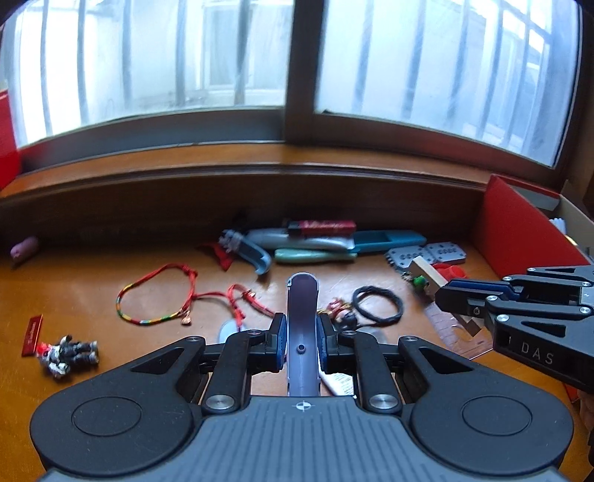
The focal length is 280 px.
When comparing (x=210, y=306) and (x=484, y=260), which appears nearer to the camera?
(x=210, y=306)

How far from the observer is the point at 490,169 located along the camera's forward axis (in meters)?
0.456

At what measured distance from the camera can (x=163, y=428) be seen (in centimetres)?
4.8

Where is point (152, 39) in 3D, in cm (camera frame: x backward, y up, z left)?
(-34.6, 40.5, 28.3)

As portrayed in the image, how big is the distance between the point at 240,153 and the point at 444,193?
0.955 ft

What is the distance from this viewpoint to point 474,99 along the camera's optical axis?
1.647ft

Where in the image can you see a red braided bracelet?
(163,297)

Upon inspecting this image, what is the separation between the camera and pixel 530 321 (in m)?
0.097

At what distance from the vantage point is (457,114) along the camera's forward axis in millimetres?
526

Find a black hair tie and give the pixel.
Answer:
(377, 301)

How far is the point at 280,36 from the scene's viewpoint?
0.391 meters

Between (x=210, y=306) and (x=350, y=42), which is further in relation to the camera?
(x=350, y=42)

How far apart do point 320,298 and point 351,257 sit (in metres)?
0.074

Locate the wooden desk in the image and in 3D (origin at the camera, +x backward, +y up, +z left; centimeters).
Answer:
[74,289], at (-25.0, -4.3, 27.6)

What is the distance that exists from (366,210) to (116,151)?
0.423 meters

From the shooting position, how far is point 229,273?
0.994 feet

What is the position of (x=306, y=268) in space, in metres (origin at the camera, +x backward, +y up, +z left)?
(-0.321, -0.017, -0.004)

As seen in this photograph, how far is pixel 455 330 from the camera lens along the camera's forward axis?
259mm

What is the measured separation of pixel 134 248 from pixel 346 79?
18.79 inches

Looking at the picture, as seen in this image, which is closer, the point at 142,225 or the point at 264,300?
the point at 264,300
